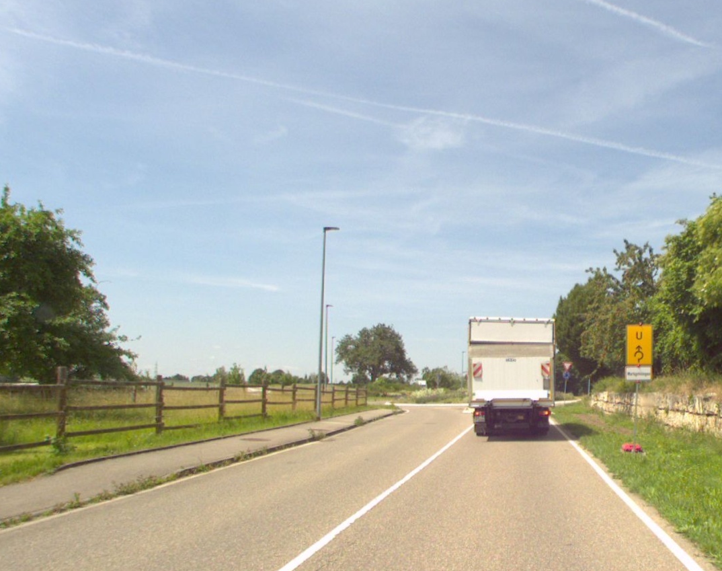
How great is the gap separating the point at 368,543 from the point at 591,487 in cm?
458

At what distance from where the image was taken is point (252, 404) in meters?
23.9

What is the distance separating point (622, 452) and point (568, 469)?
238 cm

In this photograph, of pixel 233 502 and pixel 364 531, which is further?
pixel 233 502

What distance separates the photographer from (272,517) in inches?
318

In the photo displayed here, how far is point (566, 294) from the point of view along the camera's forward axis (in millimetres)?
52319

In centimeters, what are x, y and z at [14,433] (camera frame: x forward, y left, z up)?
(1813, 819, -372)

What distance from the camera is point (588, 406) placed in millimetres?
39739

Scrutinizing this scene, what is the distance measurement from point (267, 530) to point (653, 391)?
1976 centimetres

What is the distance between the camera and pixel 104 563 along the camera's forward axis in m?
6.22

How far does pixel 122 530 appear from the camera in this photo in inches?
304

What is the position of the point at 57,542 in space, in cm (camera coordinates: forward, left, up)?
(721, 298, -260)

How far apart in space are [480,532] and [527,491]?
9.58 ft

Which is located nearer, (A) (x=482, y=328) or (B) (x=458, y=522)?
(B) (x=458, y=522)

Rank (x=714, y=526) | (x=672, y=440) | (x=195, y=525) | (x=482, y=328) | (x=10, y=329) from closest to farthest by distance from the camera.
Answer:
(x=714, y=526)
(x=195, y=525)
(x=672, y=440)
(x=482, y=328)
(x=10, y=329)

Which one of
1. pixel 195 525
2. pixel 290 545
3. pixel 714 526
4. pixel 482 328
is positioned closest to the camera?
pixel 714 526

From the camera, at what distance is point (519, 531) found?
6.71 meters

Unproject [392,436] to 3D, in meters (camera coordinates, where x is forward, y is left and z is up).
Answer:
(21.75, -1.17, -4.94)

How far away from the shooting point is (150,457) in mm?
13924

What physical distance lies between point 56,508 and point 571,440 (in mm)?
13574

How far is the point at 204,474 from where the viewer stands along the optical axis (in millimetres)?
12439

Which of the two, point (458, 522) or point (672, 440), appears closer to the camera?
point (458, 522)

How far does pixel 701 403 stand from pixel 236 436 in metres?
12.8
